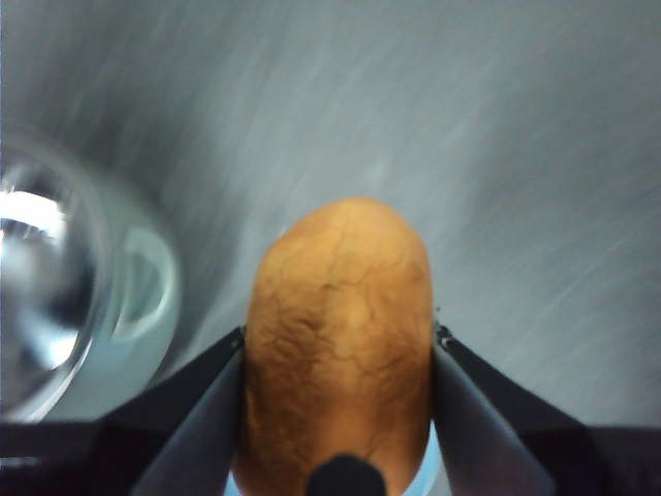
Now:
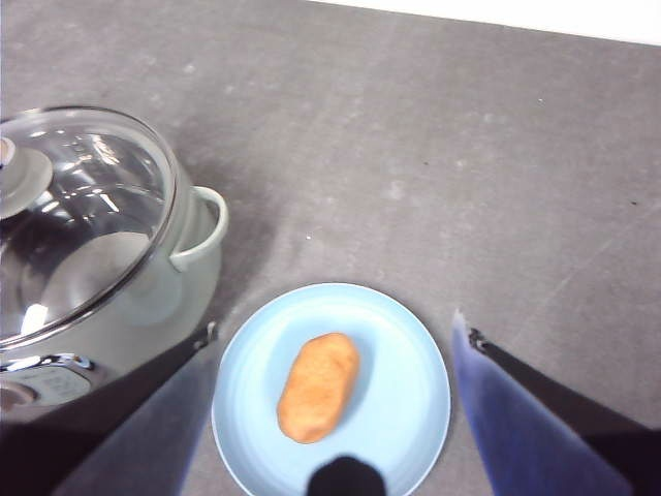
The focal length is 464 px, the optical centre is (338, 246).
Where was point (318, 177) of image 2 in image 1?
[289, 149]
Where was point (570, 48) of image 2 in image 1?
out of view
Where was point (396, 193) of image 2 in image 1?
[382, 173]
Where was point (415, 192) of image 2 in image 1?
[405, 171]
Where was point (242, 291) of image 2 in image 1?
[211, 303]
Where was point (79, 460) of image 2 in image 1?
on the gripper
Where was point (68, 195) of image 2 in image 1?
out of view
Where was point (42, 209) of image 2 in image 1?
out of view
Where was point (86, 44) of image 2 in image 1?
out of view
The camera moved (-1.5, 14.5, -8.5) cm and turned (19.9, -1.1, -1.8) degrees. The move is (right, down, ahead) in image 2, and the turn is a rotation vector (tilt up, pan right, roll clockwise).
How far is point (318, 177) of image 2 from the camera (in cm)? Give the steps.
Match in image 1: (289, 149)
Lens distortion: small
With the camera's turn undone = (289, 149) rotated by (-19.9, 1.1, 1.8) degrees = (299, 311)
Parallax in y = 311 - 177 = 134 px
Pixels from centre = 311 - 246 = 65 px
Depth = (focal length * move down - pixels from centre * move ahead) / parallax = (464 * 14.5 - 65 * (-8.5)) / 134 = (6728 - (-552.5)) / 134 = 7280.5 / 134 = 54.3 cm
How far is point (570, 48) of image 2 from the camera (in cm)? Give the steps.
Match in image 1: out of view, so can't triangulate
Depth: about 63.0 cm
